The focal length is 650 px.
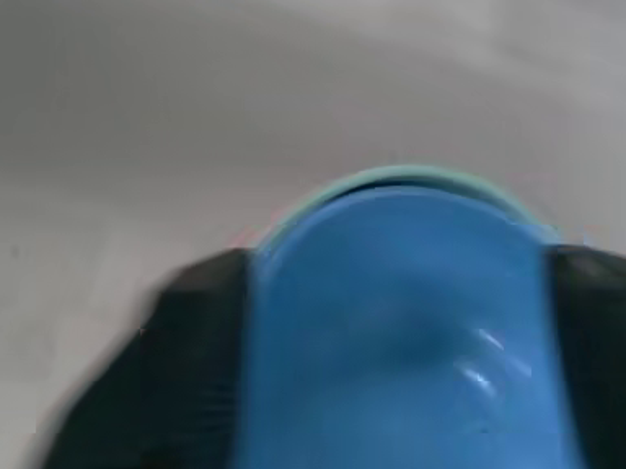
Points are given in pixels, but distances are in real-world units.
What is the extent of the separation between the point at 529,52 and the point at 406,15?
73mm

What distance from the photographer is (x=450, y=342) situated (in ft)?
0.633

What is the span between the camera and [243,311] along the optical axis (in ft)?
0.281

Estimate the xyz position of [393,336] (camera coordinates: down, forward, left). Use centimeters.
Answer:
(3.0, 19.2, -2.4)

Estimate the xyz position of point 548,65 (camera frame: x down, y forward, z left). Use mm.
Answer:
(-90, 335, -126)

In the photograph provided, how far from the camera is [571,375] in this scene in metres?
0.086

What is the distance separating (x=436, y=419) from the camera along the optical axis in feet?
0.629

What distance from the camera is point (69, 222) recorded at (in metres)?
0.224

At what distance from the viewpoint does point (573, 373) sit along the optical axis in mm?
85

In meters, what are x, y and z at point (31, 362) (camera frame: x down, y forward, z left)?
(0.040, 0.208, 0.088)

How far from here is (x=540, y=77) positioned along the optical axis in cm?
33.0

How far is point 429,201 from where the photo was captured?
17.0cm

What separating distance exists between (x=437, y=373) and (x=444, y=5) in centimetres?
20.5

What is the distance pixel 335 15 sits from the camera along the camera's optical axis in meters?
0.293
